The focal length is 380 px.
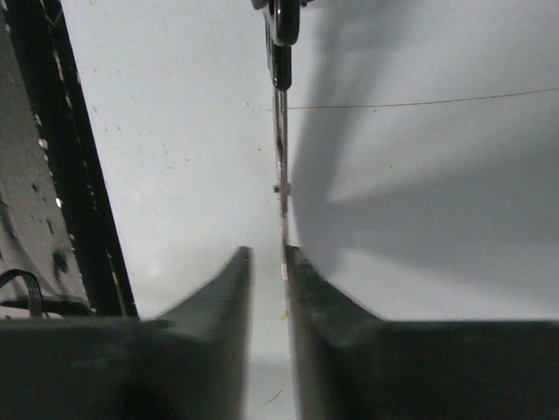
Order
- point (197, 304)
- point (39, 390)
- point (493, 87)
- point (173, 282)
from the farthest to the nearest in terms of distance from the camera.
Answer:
1. point (173, 282)
2. point (493, 87)
3. point (197, 304)
4. point (39, 390)

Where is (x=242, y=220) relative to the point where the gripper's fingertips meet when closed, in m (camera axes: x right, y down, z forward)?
(-0.013, -0.013, 0.023)

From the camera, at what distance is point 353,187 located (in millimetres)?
151

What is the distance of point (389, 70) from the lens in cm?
13.3

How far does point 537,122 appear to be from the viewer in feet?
0.407

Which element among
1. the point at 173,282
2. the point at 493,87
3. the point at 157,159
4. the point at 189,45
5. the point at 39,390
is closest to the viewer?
the point at 39,390

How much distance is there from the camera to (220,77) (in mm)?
154

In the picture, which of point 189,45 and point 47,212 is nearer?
point 189,45

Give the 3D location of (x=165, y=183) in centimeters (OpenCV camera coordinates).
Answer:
(-5.5, -1.3, 17.9)

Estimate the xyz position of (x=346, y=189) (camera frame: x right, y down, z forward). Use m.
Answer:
(0.027, -0.008, 0.152)

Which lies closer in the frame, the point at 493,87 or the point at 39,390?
the point at 39,390

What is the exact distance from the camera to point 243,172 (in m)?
0.164

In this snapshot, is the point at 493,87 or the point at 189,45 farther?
the point at 189,45

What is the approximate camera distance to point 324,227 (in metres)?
0.160

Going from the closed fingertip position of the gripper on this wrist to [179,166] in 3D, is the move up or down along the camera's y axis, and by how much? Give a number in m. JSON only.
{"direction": "up", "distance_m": 0.038}

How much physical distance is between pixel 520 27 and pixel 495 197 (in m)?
0.055

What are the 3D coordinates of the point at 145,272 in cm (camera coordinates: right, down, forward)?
(-7.3, 3.4, 20.2)

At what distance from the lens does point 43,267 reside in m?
0.223

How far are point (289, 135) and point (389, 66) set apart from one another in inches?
1.76

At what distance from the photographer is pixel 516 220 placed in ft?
0.444

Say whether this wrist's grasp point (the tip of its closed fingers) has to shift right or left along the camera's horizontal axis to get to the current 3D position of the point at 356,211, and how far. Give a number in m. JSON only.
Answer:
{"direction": "right", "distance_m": 0.035}

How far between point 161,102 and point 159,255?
78 millimetres

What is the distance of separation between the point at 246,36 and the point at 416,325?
13.7cm

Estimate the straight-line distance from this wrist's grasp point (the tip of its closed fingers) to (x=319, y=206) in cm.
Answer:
2.9

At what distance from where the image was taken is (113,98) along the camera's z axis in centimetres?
17.4

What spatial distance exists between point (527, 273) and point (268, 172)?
10.6 cm

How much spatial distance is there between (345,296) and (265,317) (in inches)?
3.80
